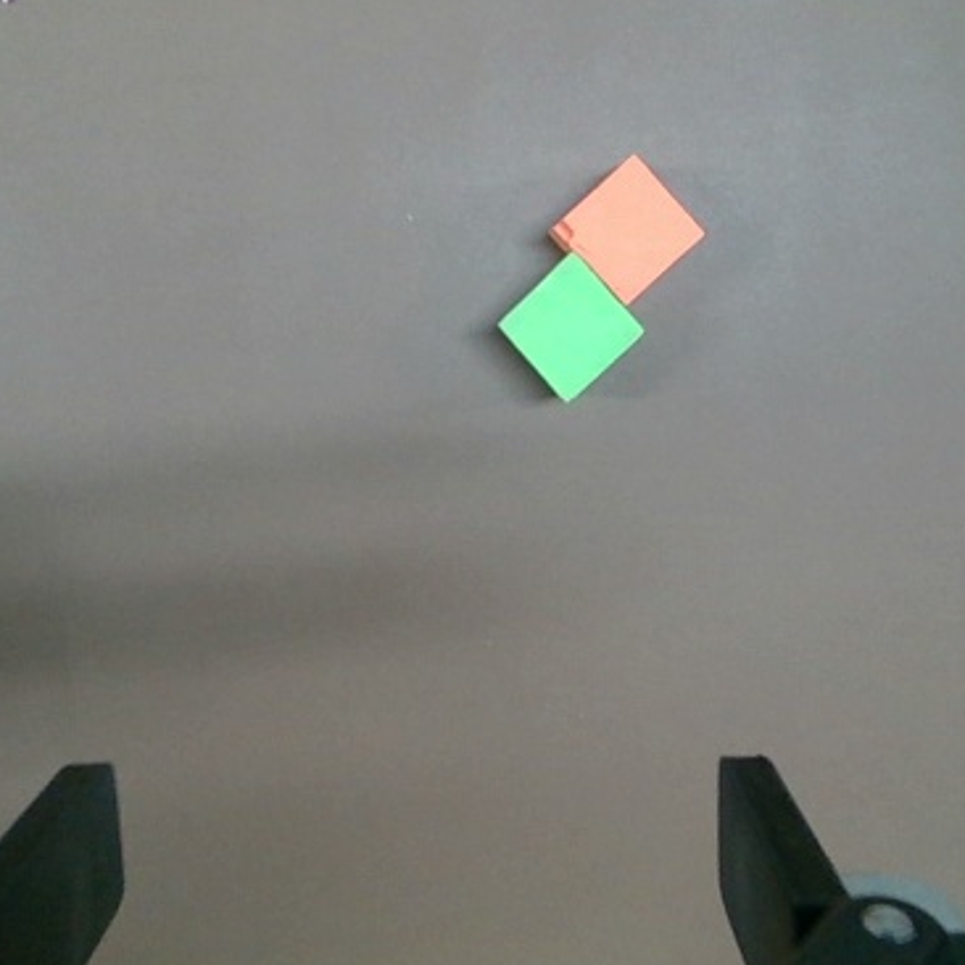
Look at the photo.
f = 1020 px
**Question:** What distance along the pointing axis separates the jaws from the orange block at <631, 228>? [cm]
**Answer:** 40.7 cm ahead.

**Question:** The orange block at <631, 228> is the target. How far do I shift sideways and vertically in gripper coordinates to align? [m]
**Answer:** It's 0.092 m right and 0.108 m up in the gripper's frame.

